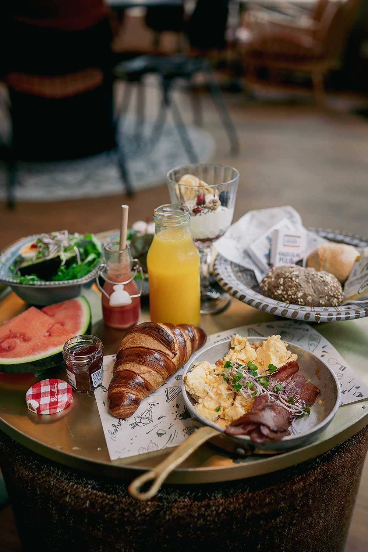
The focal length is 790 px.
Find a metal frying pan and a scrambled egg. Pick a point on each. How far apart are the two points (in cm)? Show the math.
Metal frying pan: at (244, 441), depth ≈ 77.3 cm
Scrambled egg: at (220, 388), depth ≈ 83.5 cm
Gap in the image plane ≈ 4.7 cm
Depth gap = 83.5 − 77.3 = 6.2 cm
Total distance = √(gap in the image plane² + depth gap²) = √(4.7² + 6.2²) = 7.8 cm
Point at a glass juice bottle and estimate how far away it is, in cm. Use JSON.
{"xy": [173, 269], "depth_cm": 93.8}
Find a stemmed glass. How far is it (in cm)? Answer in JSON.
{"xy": [206, 216], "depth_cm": 99.1}
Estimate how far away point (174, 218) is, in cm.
90.7
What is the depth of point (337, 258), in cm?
103.8
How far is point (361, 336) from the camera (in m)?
0.98
